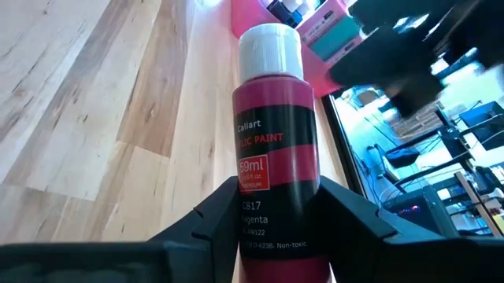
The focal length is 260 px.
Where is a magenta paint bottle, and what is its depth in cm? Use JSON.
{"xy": [272, 149], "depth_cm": 8.5}
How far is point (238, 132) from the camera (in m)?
0.094
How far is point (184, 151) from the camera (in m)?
0.226
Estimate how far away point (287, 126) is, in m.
0.086
